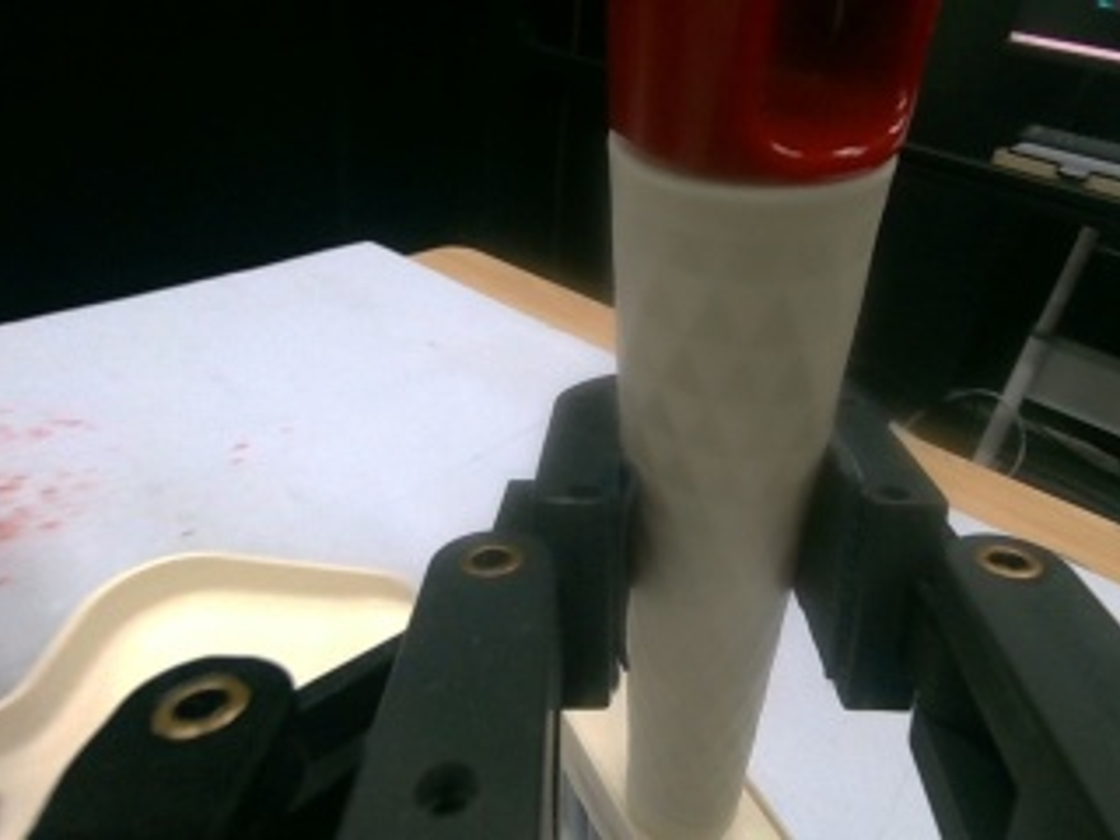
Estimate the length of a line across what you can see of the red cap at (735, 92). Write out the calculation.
True span ≈ 2.4 cm
Edge pixels: (610, 92), (915, 92)
Span in pixels = 915 - 610 = 305 px
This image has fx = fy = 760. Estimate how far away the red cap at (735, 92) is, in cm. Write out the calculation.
Depth = focal length * true span / span in pixels = 760 * 2.4 / 305 = 6.0 cm
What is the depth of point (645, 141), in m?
0.06
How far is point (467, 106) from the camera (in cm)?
141.8
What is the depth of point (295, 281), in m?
0.53
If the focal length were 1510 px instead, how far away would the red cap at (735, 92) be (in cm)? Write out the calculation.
Depth = focal length * true span / span in pixels = 1510 * 2.4 / 305 = 11.9 cm
